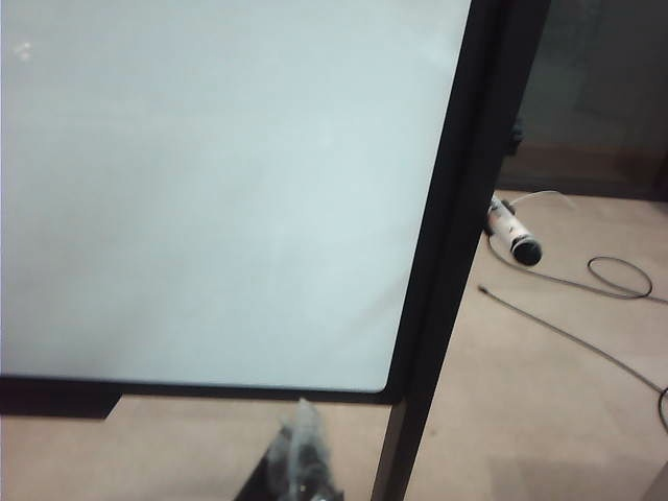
### How far is pixel (38, 337) from me, looking through this camera?
0.342 metres.

### Give the depth of pixel (531, 106) relative to the camera.
2.415 metres.

### Report the depth value at pixel (43, 300).
0.328 metres.

